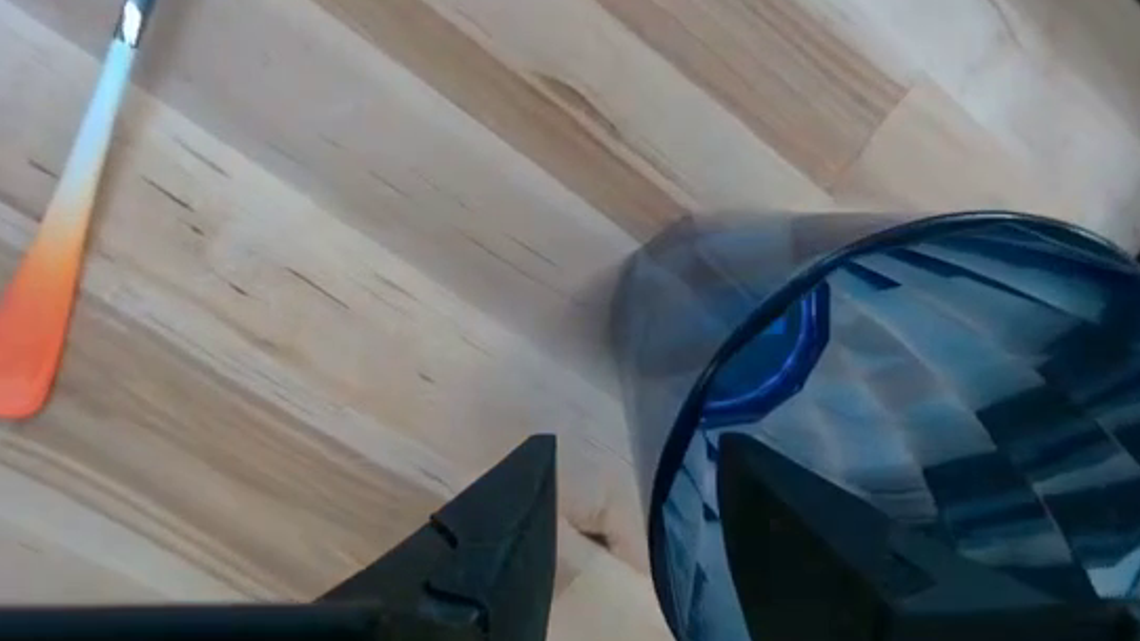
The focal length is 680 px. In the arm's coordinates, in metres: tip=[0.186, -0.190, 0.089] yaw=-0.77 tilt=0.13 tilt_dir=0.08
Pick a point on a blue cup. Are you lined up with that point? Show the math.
Blue cup: pixel (926, 425)
Spot straight below the gripper: (586, 319)
Gap right in the picture ≈ 0.092 m
Gap up in the picture ≈ -0.024 m
Picture right, in the arm's axes = (cos(yaw), sin(yaw)) = (cos(-0.77), sin(-0.77)) = (0.718, -0.696)
Picture up, in the arm's axes = (-sin(yaw), cos(yaw)) = (0.696, 0.718)
Move = gap right × picture right + gap up × picture up = 0.092 × (0.718, -0.696) + (-0.024) × (0.696, 0.718) = (0.049, -0.081) m
Goal = tip + move = (0.186, -0.190) + (0.049, -0.081) = (0.235, -0.271) m
Distance to move = √(0.049² + (-0.081)²) = 0.095 m
Lined up (within 0.02 m)? 0.095 ≥ 0.02, so no
